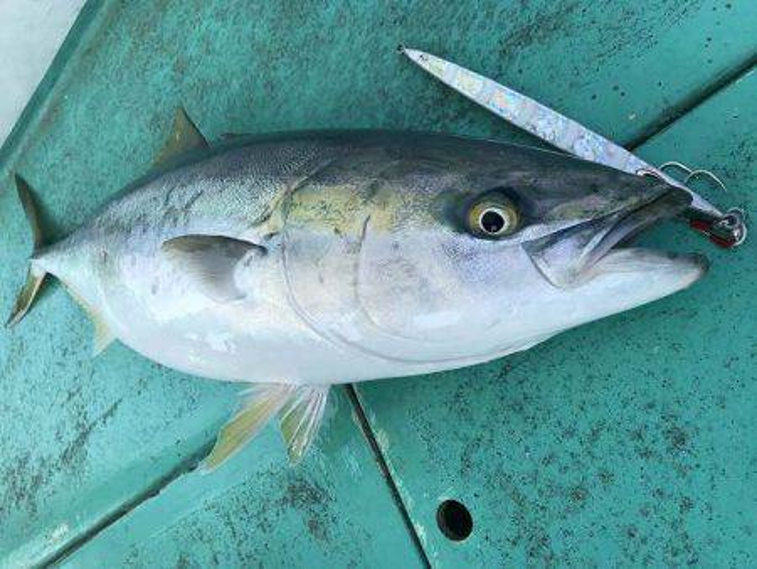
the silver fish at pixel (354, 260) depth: 79.9cm.
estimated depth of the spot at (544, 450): 90.2cm.
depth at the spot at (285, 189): 85.0cm.
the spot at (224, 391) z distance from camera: 109.0cm.
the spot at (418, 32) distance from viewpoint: 102.4cm.
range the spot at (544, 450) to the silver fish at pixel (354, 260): 23.9cm.
